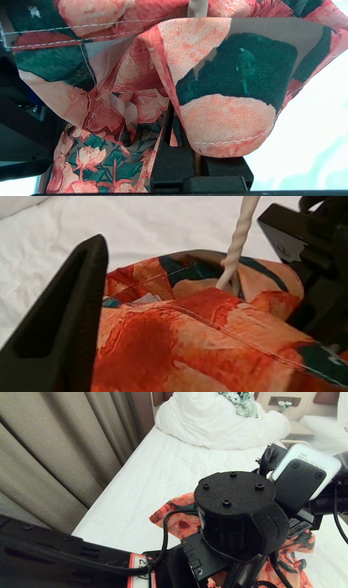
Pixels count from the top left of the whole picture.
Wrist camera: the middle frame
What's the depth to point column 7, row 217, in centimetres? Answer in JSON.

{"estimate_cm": 87.3}

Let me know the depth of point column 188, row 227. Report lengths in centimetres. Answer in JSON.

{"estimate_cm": 69.0}

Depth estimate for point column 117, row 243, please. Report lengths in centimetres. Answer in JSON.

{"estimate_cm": 70.7}

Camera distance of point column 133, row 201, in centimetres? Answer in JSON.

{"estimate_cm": 80.7}

